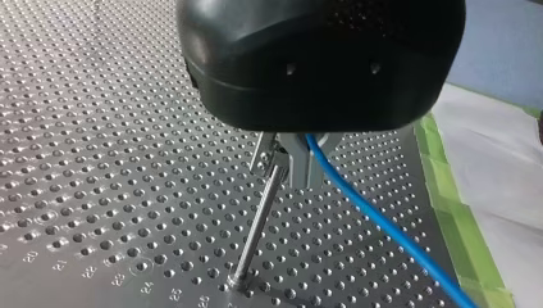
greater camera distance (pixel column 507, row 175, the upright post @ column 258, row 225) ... pixel column 507, row 175
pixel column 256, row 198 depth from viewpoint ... 36.8 cm
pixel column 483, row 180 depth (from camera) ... 52.3 cm
